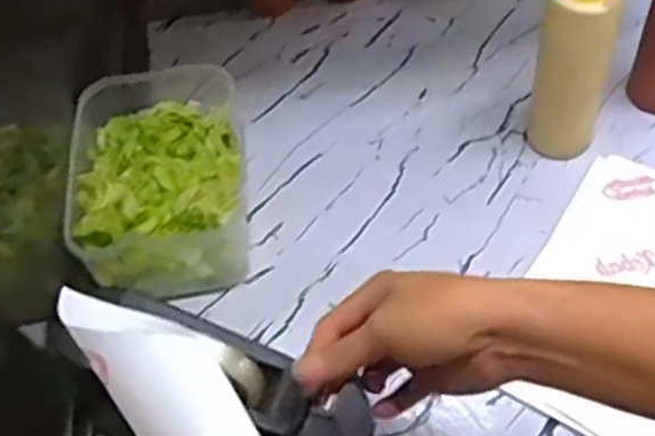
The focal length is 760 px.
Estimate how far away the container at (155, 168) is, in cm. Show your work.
Opposite edges: (155, 70), (155, 298)
Physical size ≈ 19.9 cm
Size in the image = 298 - 70 = 228 px
Distance = focal length * physical size / size in the image = 760 * 19.9 / 228 = 66.3 cm
